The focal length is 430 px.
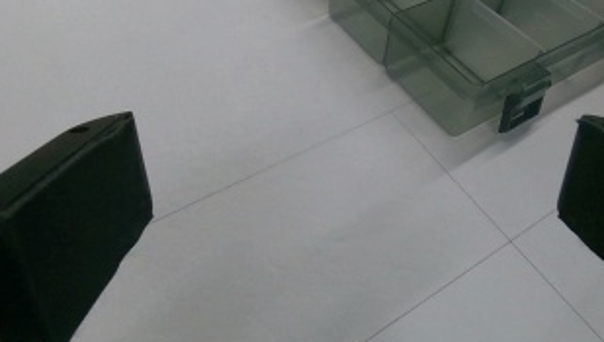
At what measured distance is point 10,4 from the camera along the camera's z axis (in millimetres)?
287

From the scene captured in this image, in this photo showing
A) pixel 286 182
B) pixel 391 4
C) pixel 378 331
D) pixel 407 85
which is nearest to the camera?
pixel 378 331

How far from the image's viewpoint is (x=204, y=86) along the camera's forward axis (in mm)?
247

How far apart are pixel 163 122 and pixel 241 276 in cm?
9.9

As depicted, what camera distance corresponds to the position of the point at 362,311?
0.574 ft

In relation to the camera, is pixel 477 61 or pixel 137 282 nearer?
pixel 137 282

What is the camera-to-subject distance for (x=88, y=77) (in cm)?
25.1

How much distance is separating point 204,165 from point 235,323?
81mm

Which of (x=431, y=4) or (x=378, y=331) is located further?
(x=431, y=4)

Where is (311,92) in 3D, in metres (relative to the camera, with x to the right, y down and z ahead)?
(0.006, -0.045, 0.245)

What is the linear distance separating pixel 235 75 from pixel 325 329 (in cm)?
15.3

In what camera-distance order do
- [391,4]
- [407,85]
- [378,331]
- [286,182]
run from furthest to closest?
[391,4] → [407,85] → [286,182] → [378,331]

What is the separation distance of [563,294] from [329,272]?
0.336ft

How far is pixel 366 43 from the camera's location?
26.0cm

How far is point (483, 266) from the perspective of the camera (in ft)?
0.607

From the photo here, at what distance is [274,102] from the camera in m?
0.240

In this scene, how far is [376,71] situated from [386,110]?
32 millimetres

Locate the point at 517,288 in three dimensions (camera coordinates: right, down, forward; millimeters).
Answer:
(94, 51, 179)

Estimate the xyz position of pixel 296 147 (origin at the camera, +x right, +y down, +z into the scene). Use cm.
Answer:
(-0.3, -1.2, 22.3)

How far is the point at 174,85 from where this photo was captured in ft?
0.812

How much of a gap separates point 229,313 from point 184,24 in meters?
0.191

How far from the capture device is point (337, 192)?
0.207m
